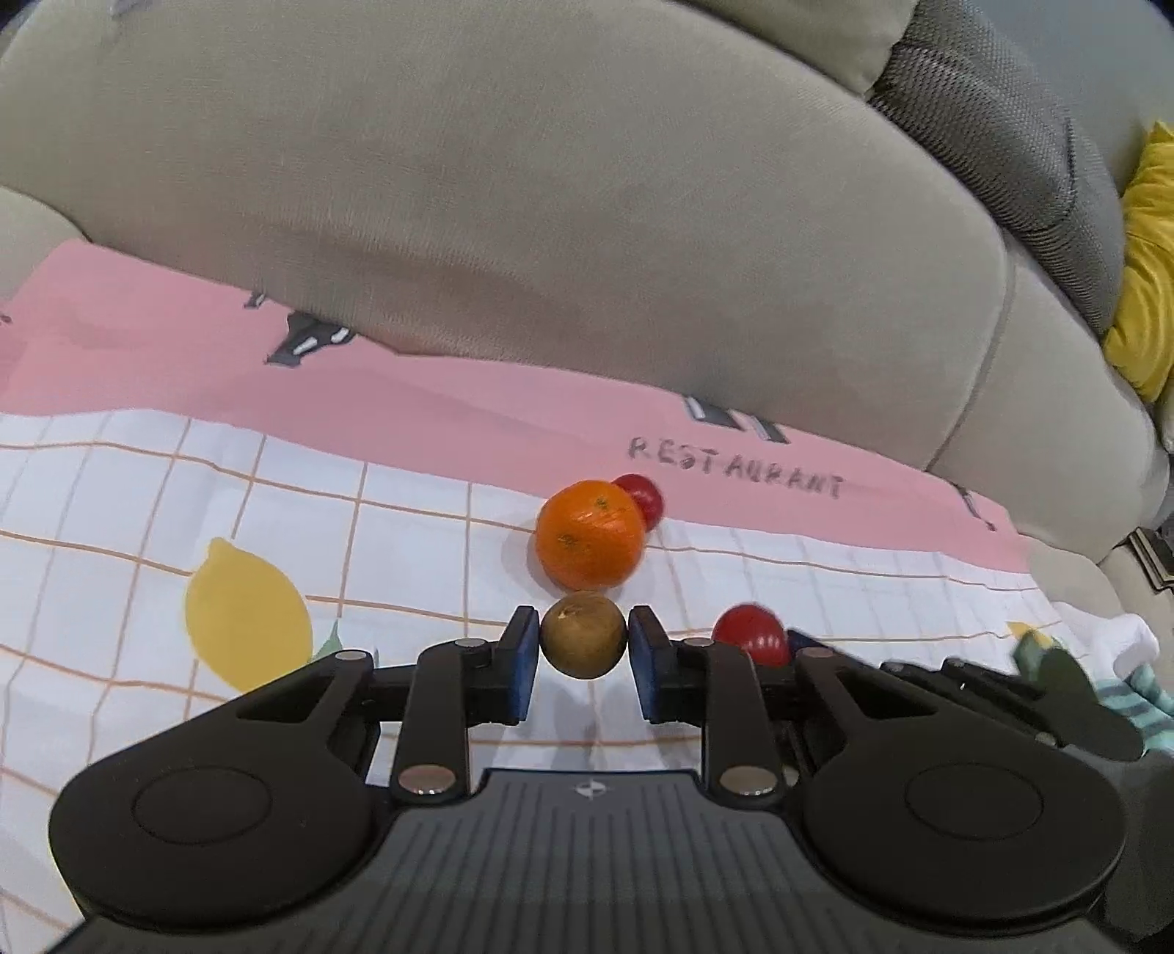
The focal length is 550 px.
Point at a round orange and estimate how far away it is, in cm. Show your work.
Position in the image: (589, 534)
Edge pixels: (533, 536), (646, 536)
Size in pixels = 646 - 533 = 113 px
True size: about 4.6 cm
Distance = focal length * true size / size in pixels = 550 * 4.6 / 113 = 22.4 cm
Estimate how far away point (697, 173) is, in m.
0.300
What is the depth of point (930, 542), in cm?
36.7
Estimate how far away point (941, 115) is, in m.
0.326
